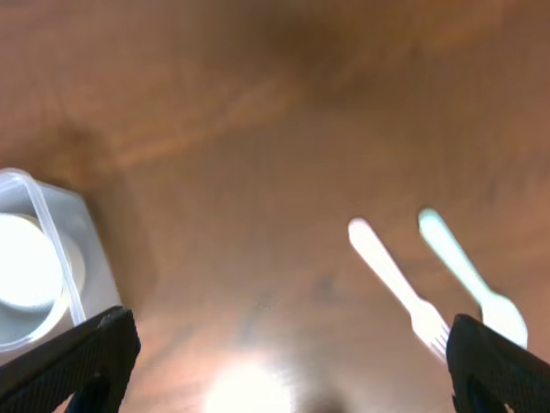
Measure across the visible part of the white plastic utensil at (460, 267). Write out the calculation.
Real size ≈ 16.9 cm
Edge pixels: (419, 218), (526, 346)
Size in pixels = √((526 − 419)² + (346 − 218)²) = 167 px
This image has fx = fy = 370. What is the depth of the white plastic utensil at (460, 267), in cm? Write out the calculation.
Depth = focal length × real size ÷ size in pixels = 370 × 16.9 ÷ 167 = 37.4 cm
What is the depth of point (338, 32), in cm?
41.2
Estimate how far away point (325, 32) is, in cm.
41.3
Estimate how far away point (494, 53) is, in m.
0.404
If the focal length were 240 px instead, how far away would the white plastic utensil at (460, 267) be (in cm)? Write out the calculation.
Depth = focal length × real size ÷ size in pixels = 240 × 16.9 ÷ 167 = 24.3 cm
